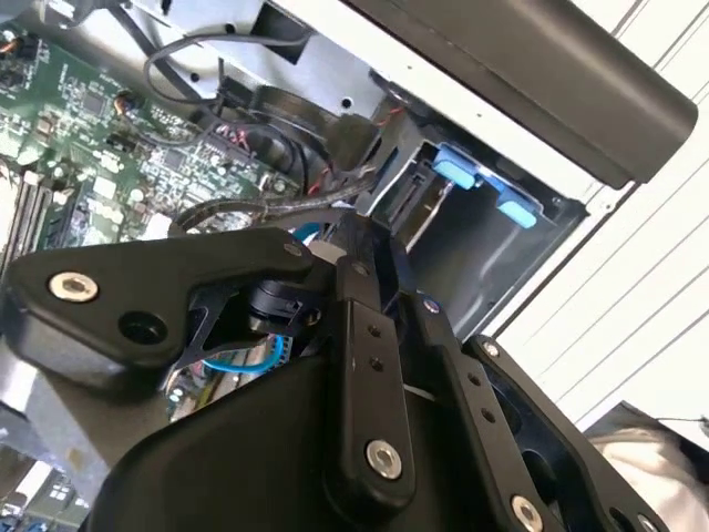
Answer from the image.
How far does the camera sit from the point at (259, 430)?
From the viewpoint of this photo, the point at (259, 430) is 6.9 centimetres away.
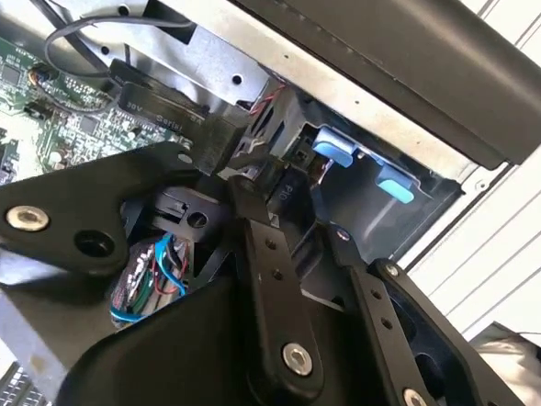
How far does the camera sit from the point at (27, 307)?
From the viewpoint of this photo, the point at (27, 307) is 6.4 centimetres away.
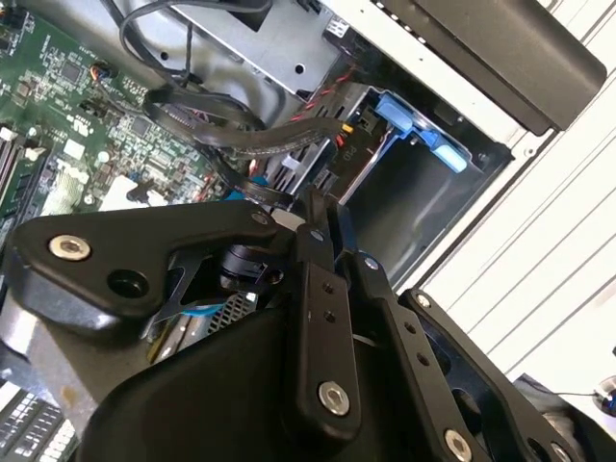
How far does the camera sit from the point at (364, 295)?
From the viewpoint of this photo, the point at (364, 295) is 11.0 centimetres away.
